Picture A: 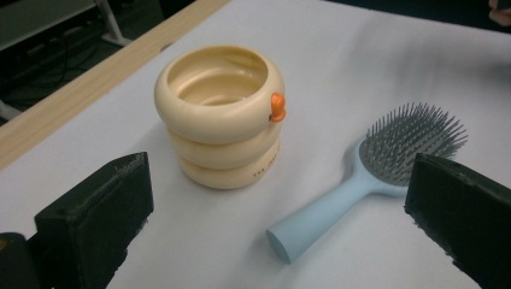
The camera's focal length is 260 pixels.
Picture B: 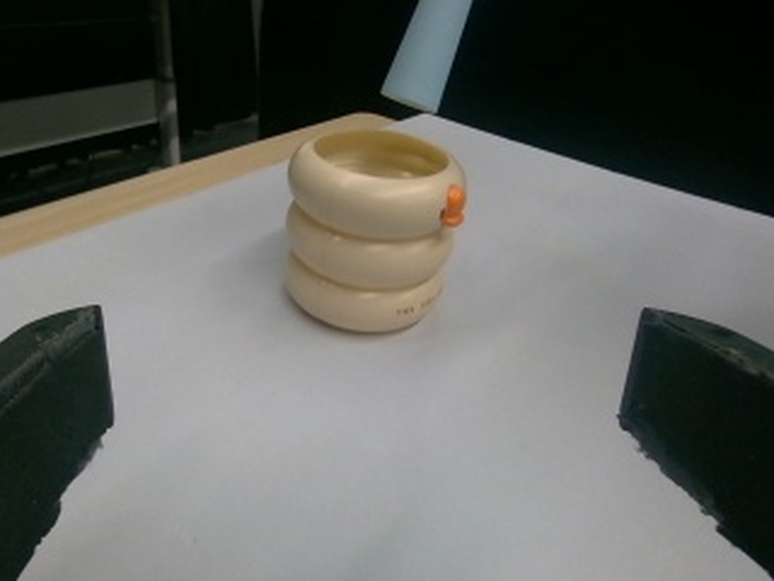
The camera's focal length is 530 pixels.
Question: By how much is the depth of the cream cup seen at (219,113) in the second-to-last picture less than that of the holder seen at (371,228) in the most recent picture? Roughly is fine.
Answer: 10 cm

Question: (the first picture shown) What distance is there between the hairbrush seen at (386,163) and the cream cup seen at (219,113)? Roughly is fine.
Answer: 16 cm

